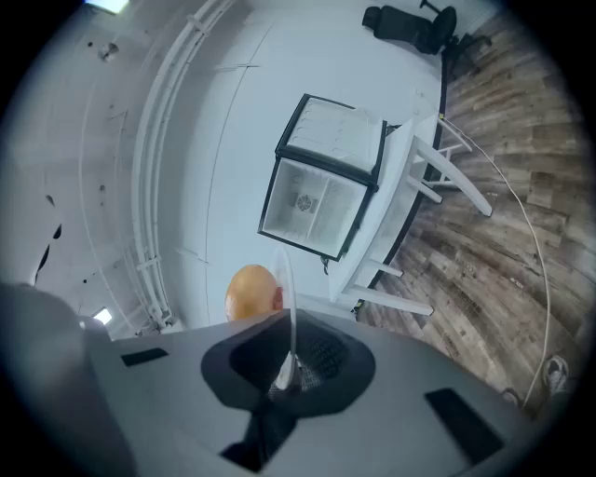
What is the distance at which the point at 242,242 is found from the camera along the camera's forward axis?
5.095 feet

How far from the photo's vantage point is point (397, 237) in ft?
3.908

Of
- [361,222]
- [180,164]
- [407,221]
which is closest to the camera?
[361,222]

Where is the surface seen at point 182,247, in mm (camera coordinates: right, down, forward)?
(-1608, 117, 1727)

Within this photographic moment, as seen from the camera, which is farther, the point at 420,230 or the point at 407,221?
the point at 407,221

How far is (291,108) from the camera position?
3.397 feet

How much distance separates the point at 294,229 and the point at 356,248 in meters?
0.399

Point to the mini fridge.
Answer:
(320, 191)

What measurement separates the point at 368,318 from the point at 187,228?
2.429m

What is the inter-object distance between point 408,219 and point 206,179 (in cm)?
215.8

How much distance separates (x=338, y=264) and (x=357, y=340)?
743 mm

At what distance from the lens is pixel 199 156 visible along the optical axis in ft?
4.271

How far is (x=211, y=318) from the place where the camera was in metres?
2.138

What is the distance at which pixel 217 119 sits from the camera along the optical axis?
114.5 cm

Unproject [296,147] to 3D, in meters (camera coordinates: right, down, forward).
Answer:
(0.010, -0.382, 0.526)

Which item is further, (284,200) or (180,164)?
(180,164)

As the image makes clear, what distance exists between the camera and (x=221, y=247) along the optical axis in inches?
63.94

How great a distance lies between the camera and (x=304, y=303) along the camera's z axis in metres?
1.533
